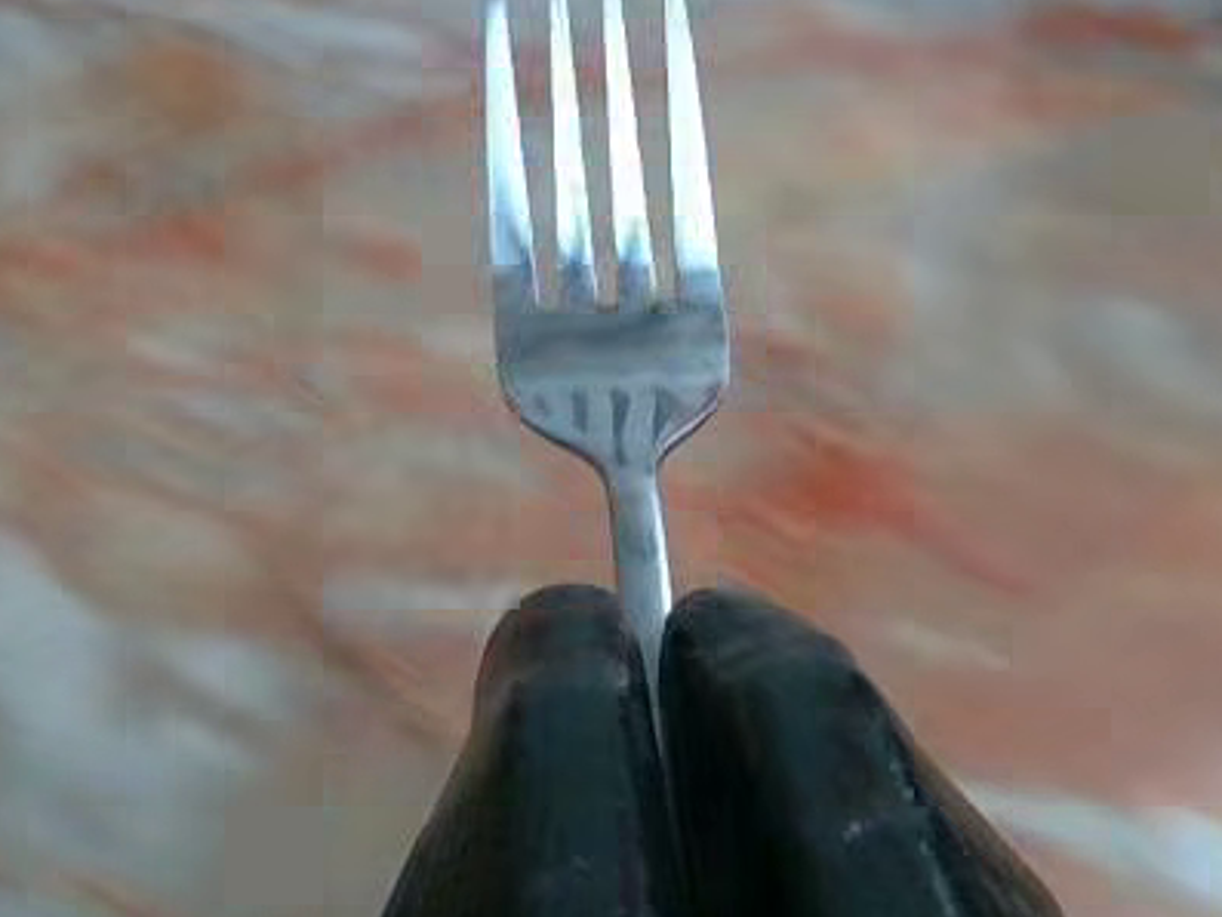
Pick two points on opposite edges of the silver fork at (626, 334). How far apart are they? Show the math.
Actual size ≈ 2.5 cm
Edges: (495, 342), (729, 328)
Size in the image = √((729 − 495)² + (342 − 328)²) = 234 px
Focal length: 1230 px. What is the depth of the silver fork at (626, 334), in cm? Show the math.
Distance = focal length × actual size / size in the image = 1230 × 2.5 / 234 = 13.1 cm
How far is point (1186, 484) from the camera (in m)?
0.222
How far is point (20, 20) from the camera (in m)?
0.425
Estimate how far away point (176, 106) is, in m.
0.362
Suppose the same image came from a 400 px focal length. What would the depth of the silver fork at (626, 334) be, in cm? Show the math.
Distance = focal length × actual size / size in the image = 400 × 2.5 / 234 = 4.3 cm
